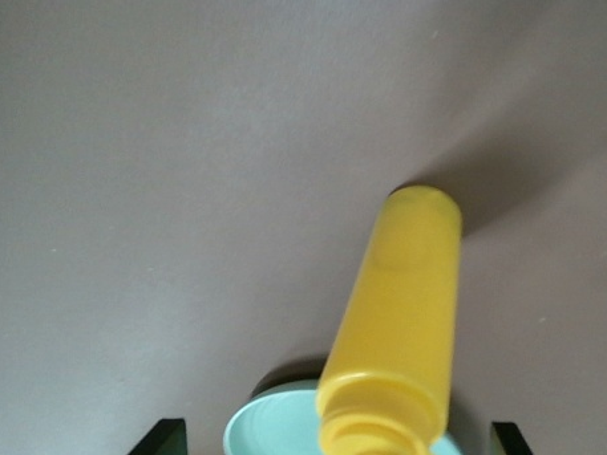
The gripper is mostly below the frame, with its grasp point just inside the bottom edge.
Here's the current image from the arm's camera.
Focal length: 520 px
The side of the gripper that the yellow bottle at pixel 384,386 is on is the right.
The gripper's remaining advance to be level with the yellow bottle at pixel 384,386 is 0.7 cm.
Per the wrist feed, pointing the jaws at the yellow bottle at pixel 384,386 needs a move up.
